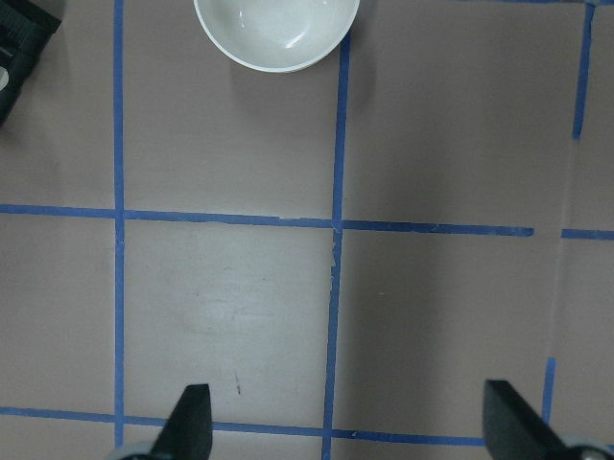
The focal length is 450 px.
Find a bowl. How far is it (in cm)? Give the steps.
Position in the image: (277, 28)
Edge pixels: (208, 36), (344, 36)
Span in the image = 344 − 208 = 136 px
Real span ≈ 12.9 cm
Depth = focal length × real span ÷ span in the image = 450 × 12.9 ÷ 136 = 42.7 cm
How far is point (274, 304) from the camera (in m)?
0.498
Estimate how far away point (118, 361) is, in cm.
51.5
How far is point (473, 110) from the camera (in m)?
0.460
